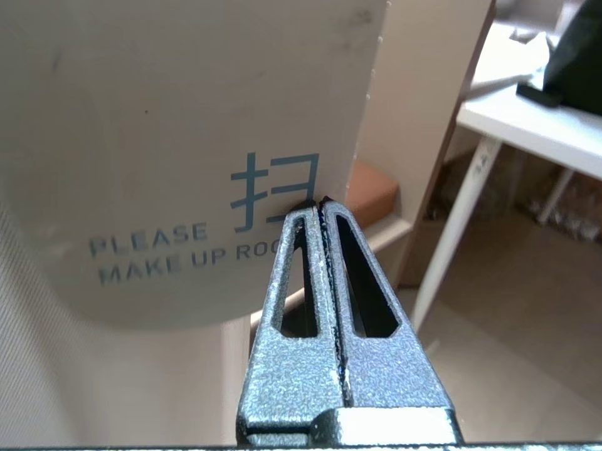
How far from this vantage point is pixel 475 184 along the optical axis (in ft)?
2.683

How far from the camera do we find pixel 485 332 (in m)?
1.313

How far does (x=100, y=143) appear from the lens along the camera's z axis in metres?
0.126

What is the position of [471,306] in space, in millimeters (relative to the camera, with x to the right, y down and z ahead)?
(565, 271, 1384)

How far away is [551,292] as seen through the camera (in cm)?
150.9

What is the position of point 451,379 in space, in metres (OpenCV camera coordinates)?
(0.423, 0.434, 1.163)

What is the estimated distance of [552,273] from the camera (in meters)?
1.589

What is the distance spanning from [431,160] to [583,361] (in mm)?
930

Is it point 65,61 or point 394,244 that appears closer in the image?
point 65,61

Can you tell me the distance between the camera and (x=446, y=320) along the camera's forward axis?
4.355 ft

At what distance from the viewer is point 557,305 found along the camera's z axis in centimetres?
146.6

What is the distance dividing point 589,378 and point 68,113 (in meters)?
1.546

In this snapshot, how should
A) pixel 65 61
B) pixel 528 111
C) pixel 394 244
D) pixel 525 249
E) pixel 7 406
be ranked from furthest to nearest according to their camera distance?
pixel 525 249 > pixel 394 244 > pixel 528 111 > pixel 7 406 > pixel 65 61

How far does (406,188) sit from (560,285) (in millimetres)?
998

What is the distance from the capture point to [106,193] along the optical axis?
13.6 cm

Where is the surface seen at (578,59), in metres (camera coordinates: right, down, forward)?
(0.492, -0.295, 0.752)

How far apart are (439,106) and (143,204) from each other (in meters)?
0.770

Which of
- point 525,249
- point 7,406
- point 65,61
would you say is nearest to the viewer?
point 65,61

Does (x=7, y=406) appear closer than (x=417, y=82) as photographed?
Yes

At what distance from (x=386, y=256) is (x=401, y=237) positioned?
8.9 centimetres

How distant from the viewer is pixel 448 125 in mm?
803

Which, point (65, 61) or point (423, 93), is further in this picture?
point (423, 93)

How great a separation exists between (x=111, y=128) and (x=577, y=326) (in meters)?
1.662
